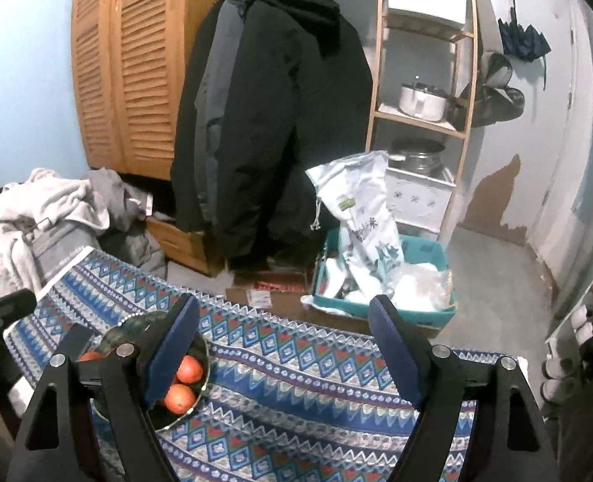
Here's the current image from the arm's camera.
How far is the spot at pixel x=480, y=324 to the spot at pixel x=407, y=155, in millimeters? Around 787 mm.
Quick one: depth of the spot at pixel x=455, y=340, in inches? Around 32.9 in.
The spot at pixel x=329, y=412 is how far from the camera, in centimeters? Around 34.7 cm.
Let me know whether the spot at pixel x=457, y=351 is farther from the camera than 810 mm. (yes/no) No.
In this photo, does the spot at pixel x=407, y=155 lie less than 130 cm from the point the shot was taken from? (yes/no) Yes.
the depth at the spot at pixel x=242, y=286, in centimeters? Around 90.0 cm.
